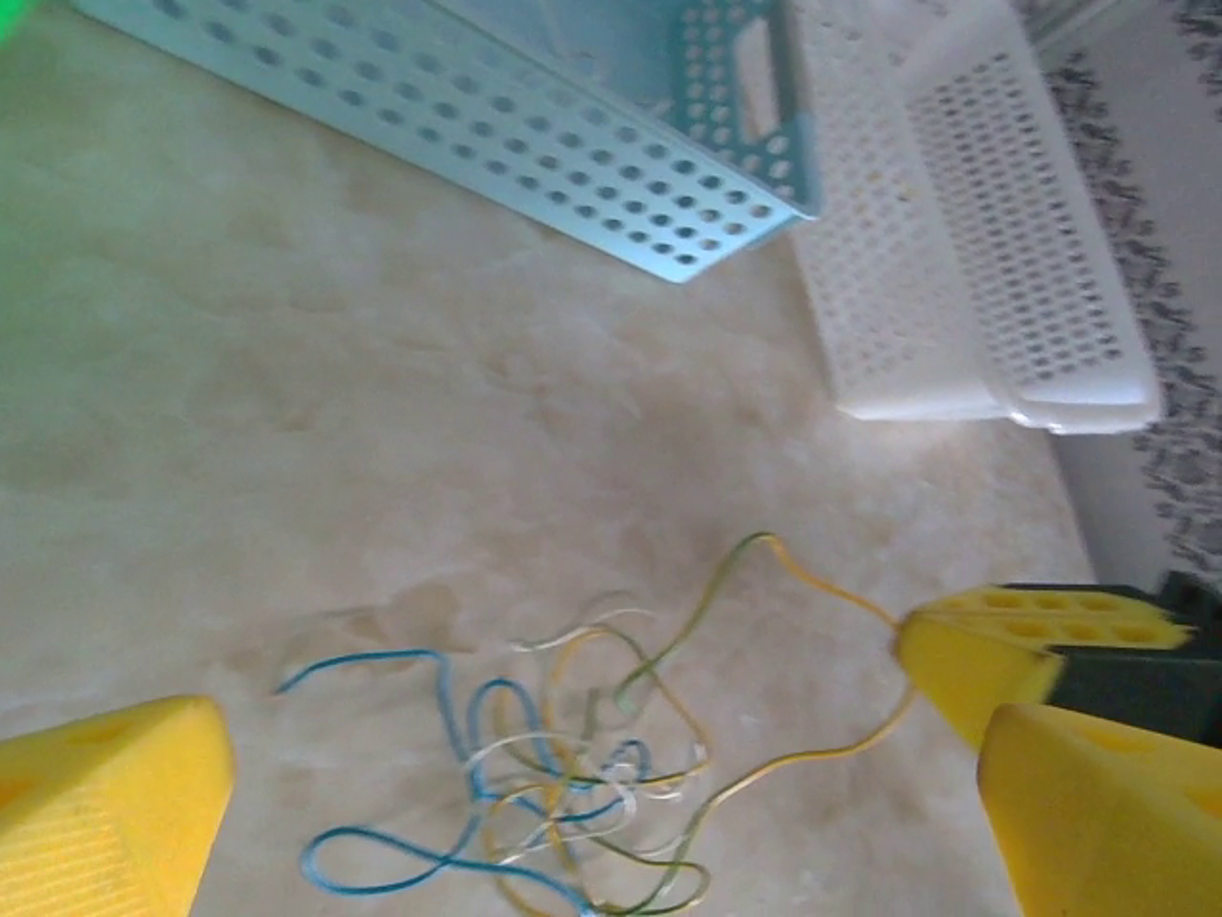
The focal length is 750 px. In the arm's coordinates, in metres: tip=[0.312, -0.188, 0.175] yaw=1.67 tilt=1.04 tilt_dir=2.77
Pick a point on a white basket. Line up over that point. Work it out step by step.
White basket: at (969, 297)
Where the gripper would land: (255, 766)
Error right in the picture ≈ 0.249 m
Error up in the picture ≈ 0.207 m
Picture right, in the arm's axes = (cos(yaw), sin(yaw)) = (cos(1.67), sin(1.67)) = (-0.099, 0.995)
Picture up, in the arm's axes = (-sin(yaw), cos(yaw)) = (-0.995, -0.099)
Move = error right · picture right + error up · picture up = 0.249 · (-0.099, 0.995) + 0.207 · (-0.995, -0.099) = (-0.231, 0.227) m
Target = tip + move = (0.312, -0.188) + (-0.231, 0.227) = (0.081, 0.039) m
Length of the move = √((-0.231)² + 0.227²) = 0.324 m
Lined up to begin with (within 0.02 m)? 0.324 ≥ 0.02, so no
